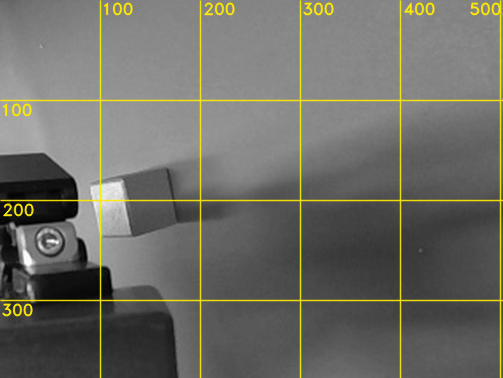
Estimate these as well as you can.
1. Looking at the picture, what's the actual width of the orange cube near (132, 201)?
From the image, the width of the orange cube near (132, 201) is estimated at 2.7 inches.
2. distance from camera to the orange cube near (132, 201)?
The depth of the orange cube near (132, 201) is 19.7 inches.
